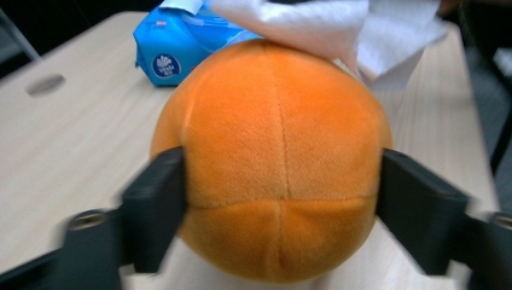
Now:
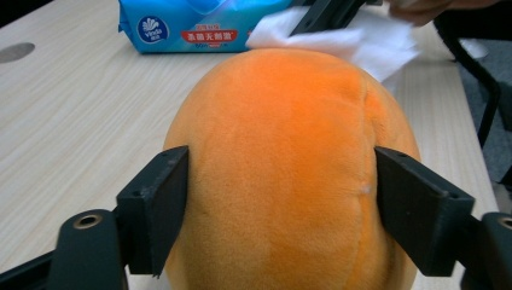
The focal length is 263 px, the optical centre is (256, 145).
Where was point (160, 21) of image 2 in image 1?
[172, 58]
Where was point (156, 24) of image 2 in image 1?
[169, 61]
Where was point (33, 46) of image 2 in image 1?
[63, 79]
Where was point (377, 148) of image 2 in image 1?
on the gripper
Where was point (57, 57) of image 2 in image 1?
[82, 89]
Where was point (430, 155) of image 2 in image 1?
hidden
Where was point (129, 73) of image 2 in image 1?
[144, 106]
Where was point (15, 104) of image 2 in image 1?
[42, 136]
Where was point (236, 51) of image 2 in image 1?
hidden
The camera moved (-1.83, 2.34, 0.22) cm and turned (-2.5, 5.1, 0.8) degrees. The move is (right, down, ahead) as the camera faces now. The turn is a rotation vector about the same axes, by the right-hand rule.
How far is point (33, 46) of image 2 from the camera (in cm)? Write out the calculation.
Match in image 1: (63, 79)
Lens distortion: small
With the camera's turn undone = (63, 79) rotated by (2.5, -5.1, -0.8) degrees = (20, 64)
Parallax in y = 64 - 46 = 18 px
Pixels from centre = 64 - 145 = -81 px
Depth = (focal length * move down - pixels from centre * move ahead) / parallax = (263 * 2.34 - (-81) * 0.22) / 18 = (615.42 - (-17.82)) / 18 = 633.24 / 18 = 35.2 cm
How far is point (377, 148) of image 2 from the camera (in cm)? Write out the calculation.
Match in image 1: it moves with the camera, so can't triangulate
Depth ~ 9.2 cm
